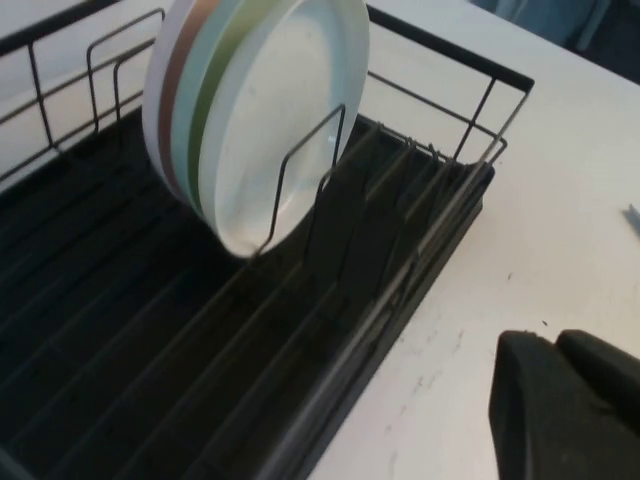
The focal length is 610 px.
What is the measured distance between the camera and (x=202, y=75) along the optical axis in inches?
12.65

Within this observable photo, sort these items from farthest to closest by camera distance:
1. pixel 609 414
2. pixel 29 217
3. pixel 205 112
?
pixel 29 217 → pixel 205 112 → pixel 609 414

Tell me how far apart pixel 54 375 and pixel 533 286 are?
0.349 meters

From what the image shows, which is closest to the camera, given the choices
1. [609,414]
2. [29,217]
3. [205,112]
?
[609,414]

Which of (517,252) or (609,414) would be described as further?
(517,252)

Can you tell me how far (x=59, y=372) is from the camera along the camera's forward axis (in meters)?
0.376

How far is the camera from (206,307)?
406 mm

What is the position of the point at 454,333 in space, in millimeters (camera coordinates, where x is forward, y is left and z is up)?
(443, -96, -64)

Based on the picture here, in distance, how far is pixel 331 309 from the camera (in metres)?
0.423

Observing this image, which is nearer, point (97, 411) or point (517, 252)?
point (97, 411)

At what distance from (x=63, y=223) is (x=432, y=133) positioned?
13.05 inches

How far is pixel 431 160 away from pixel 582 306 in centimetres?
17.2

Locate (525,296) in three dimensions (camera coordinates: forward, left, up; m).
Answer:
(0.472, -0.157, -0.039)

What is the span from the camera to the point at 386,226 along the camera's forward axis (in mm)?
479

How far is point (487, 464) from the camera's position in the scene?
1.245ft

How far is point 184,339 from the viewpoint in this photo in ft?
1.312

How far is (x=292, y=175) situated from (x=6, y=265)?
20.5 centimetres

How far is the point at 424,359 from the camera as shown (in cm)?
42.3

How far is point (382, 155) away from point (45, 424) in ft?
1.100

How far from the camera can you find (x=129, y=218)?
1.504 ft

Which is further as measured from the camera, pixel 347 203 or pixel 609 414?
pixel 347 203

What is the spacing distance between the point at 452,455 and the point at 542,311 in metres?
0.144

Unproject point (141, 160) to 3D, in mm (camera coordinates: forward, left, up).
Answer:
(503, 149, 71)
